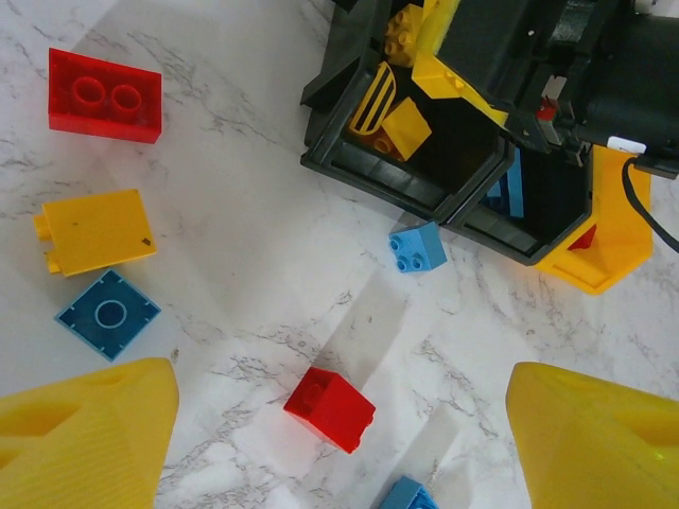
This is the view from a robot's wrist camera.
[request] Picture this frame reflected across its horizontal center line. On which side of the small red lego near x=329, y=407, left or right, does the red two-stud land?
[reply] left
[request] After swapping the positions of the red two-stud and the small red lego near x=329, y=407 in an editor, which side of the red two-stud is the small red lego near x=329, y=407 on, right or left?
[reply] left
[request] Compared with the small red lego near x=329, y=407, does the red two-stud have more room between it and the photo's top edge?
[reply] no
